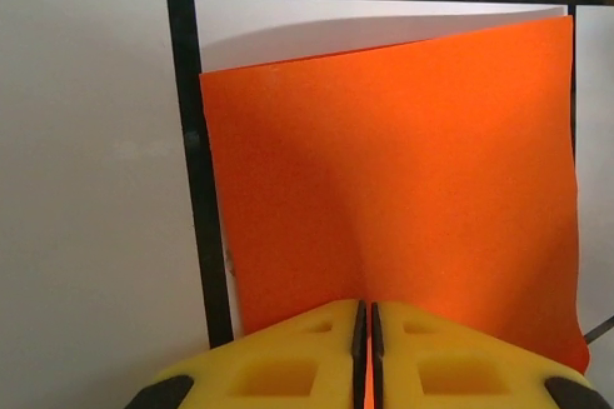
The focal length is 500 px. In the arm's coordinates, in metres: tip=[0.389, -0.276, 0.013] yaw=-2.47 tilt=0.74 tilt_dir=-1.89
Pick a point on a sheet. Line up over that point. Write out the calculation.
Sheet: at (389, 191)
Going straight down, the gripper lands at: (359, 317)
Error right in the image ≈ 0.007 m
Error up in the image ≈ 0.024 m
Image right, in the arm's axes = (cos(yaw), sin(yaw)) = (cos(-2.47), sin(-2.47)) = (-0.783, -0.622)
Image up, in the arm's axes = (-sin(yaw), cos(yaw)) = (0.622, -0.783)
Move = error right · image right + error up · image up = 0.007 · (-0.783, -0.622) + 0.024 · (0.622, -0.783) = (0.009, -0.023) m
Goal = tip + move = (0.389, -0.276) + (0.009, -0.023) = (0.398, -0.299) m
Length of the move = √(0.009² + (-0.023)²) = 0.025 m
Lined up already (within 0.02 m)? 0.025 ≥ 0.02, so no
